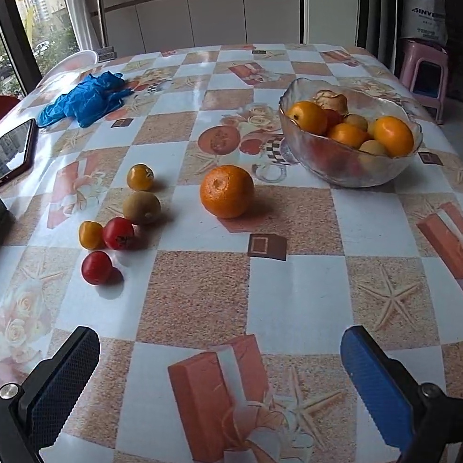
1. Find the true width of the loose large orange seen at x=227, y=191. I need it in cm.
3.8cm
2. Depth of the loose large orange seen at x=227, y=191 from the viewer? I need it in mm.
Roughly 186mm.
